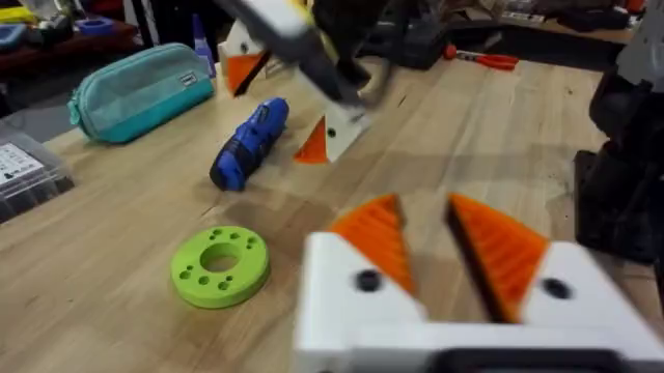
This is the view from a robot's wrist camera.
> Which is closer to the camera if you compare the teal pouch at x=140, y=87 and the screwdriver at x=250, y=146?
The closer one is the screwdriver.
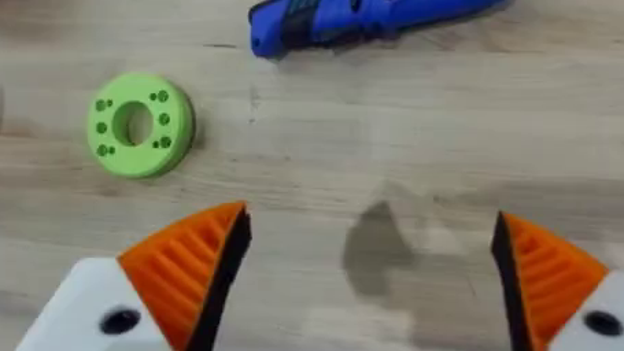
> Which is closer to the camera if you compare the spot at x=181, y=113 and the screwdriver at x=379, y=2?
The closer one is the screwdriver at x=379, y=2.
